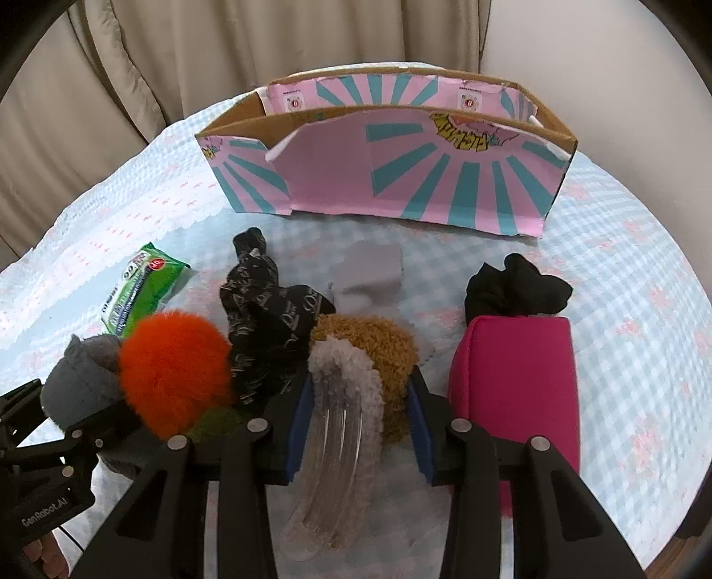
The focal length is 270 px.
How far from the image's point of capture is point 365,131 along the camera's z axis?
0.518 feet

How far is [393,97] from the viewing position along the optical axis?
0.254 metres

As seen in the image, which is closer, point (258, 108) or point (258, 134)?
point (258, 134)

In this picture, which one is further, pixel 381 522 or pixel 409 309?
pixel 409 309

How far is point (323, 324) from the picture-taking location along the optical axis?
11.7 cm

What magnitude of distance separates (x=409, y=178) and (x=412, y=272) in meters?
0.071

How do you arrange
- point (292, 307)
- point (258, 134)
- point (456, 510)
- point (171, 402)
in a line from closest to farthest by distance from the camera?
1. point (456, 510)
2. point (171, 402)
3. point (292, 307)
4. point (258, 134)

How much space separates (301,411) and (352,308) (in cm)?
8.8

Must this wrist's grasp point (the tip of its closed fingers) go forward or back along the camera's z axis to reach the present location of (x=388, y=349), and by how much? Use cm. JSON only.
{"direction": "back", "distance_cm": 2.5}

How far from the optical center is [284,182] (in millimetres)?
210

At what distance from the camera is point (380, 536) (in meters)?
0.103

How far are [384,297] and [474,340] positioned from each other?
7.1 centimetres

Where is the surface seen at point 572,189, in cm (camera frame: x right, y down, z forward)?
(25.4, -13.5, 22.8)

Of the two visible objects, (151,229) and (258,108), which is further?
(151,229)

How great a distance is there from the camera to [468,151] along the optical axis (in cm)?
15.4

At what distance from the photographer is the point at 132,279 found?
180 millimetres

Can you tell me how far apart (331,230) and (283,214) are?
0.054 m

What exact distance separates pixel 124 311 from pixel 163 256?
6.4 centimetres

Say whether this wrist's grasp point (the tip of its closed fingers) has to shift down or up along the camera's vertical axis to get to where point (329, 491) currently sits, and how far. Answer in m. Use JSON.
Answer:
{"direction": "down", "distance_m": 0.041}

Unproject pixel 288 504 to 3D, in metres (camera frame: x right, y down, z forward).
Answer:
(-0.038, 0.110, 0.117)

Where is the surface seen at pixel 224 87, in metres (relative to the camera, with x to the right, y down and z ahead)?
(-0.391, -0.635, 0.541)

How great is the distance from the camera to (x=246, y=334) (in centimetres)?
13.6

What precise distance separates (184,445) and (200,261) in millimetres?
214

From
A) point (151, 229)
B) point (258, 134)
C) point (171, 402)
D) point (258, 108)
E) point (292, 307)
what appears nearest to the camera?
point (171, 402)

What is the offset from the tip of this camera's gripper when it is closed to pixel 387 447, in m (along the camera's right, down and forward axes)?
(0.015, 0.039, 0.000)

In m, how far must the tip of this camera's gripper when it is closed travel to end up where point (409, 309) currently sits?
0.067

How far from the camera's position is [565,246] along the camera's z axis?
0.187 m
